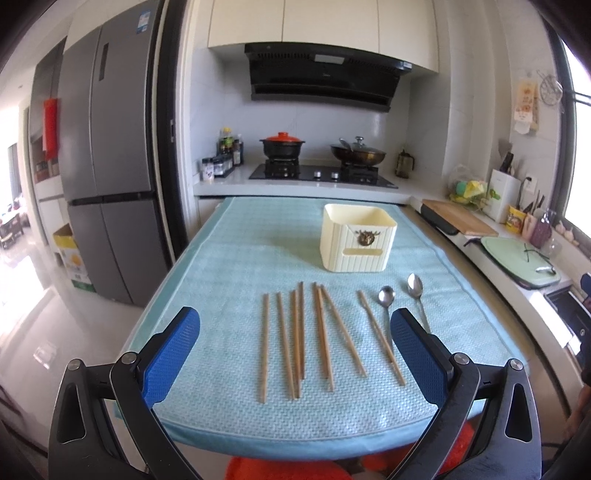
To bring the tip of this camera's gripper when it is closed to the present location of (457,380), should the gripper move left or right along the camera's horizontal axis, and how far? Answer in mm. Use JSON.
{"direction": "right", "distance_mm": 56}

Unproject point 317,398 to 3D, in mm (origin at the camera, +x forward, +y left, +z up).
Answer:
(260, -33, -211)

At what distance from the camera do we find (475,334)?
0.34 metres

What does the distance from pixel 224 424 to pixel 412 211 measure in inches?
40.98

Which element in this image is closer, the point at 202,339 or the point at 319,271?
the point at 202,339

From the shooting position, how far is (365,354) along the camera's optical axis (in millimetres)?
326

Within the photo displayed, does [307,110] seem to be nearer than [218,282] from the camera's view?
No

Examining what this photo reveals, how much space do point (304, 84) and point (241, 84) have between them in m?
0.42

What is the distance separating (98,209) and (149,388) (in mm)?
1377

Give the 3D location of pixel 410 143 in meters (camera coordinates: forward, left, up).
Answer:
(1.281, -0.787, 0.676)

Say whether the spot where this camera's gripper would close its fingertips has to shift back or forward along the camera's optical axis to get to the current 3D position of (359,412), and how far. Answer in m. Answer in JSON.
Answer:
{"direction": "forward", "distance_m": 0.107}

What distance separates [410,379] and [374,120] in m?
1.50

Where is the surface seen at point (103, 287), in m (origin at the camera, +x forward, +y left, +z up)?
(1.203, 1.370, -0.310)

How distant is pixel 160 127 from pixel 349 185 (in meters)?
0.88

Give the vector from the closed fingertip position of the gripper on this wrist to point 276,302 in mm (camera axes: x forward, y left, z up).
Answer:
(304, 32, -78)

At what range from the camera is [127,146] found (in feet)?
2.54

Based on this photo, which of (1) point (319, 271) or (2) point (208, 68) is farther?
(2) point (208, 68)

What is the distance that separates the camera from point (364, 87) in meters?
1.08

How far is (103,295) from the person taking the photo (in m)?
1.25

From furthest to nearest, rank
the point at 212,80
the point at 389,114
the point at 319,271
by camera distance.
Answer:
the point at 389,114, the point at 212,80, the point at 319,271

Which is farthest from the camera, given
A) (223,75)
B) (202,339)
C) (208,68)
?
(223,75)

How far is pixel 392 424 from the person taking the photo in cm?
21.6

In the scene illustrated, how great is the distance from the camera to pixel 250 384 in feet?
0.91

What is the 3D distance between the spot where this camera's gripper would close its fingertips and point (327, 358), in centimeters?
24.0

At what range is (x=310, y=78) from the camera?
1054 millimetres

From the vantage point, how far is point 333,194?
97.2 cm

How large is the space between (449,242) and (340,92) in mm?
1043
